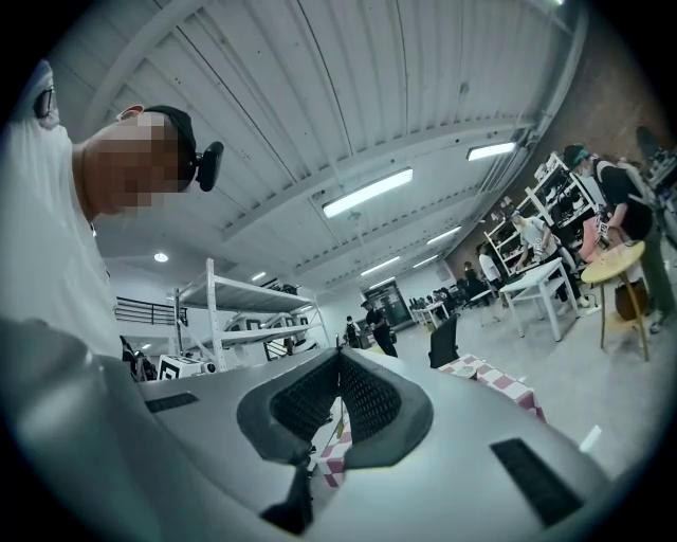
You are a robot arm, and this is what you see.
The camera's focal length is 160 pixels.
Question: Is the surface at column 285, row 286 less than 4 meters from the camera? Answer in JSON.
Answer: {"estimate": true}

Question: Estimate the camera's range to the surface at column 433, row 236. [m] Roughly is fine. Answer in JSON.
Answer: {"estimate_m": 4.8}

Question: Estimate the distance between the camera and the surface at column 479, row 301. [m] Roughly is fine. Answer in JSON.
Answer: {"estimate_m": 4.5}

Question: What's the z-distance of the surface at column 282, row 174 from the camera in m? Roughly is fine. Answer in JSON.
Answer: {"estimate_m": 1.6}

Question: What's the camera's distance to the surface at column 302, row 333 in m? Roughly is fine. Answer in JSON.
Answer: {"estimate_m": 2.8}

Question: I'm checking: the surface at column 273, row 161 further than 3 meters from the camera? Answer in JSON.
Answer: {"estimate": false}

